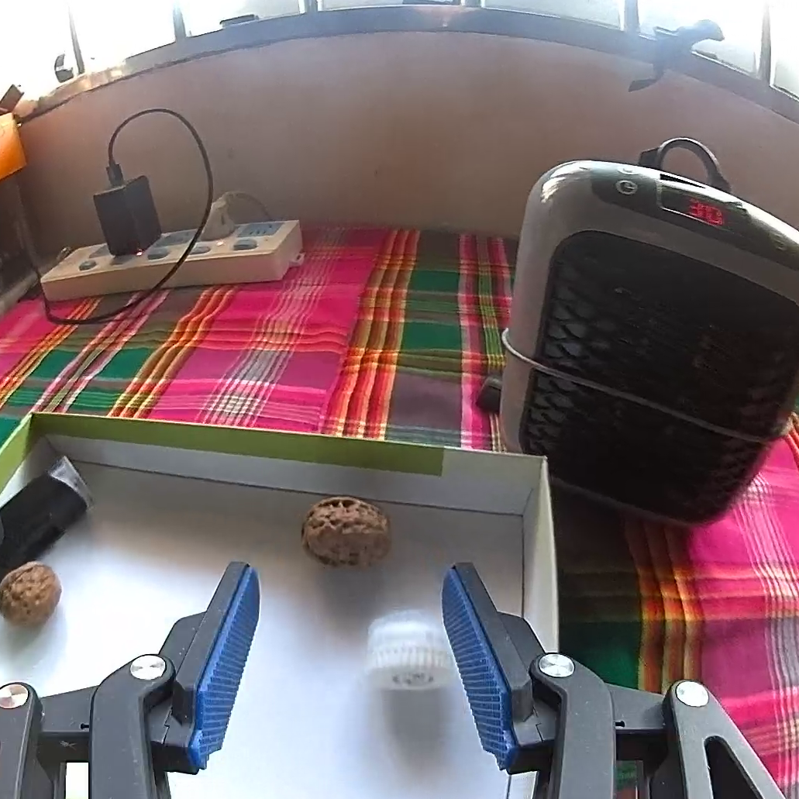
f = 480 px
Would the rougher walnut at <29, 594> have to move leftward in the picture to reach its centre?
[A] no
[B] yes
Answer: A
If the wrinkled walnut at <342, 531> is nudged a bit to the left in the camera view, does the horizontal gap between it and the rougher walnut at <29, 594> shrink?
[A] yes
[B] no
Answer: A
